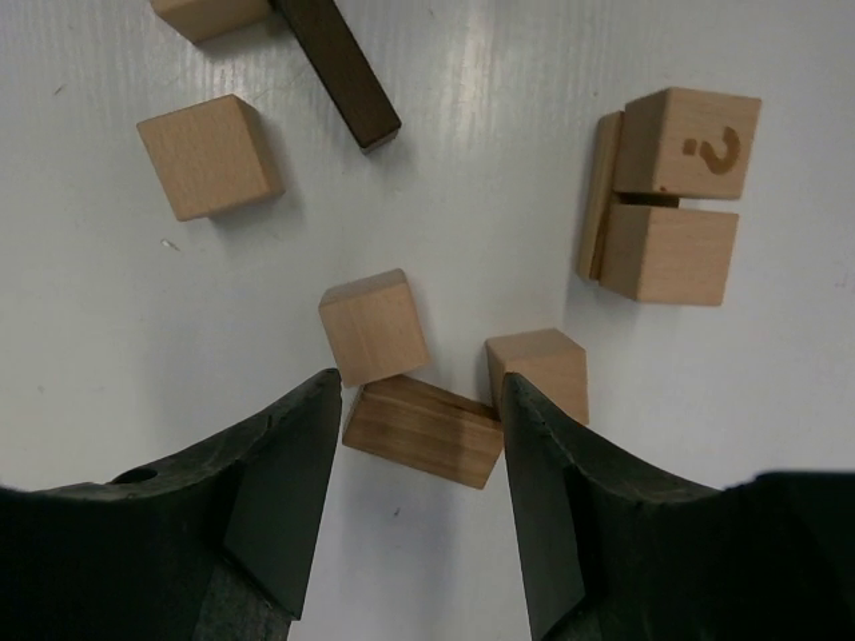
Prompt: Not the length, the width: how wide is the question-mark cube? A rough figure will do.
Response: Approximately 4cm.

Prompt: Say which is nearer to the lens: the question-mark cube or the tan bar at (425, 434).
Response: It looks like the question-mark cube is nearer.

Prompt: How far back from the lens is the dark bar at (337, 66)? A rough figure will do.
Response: Roughly 15cm from the viewpoint.

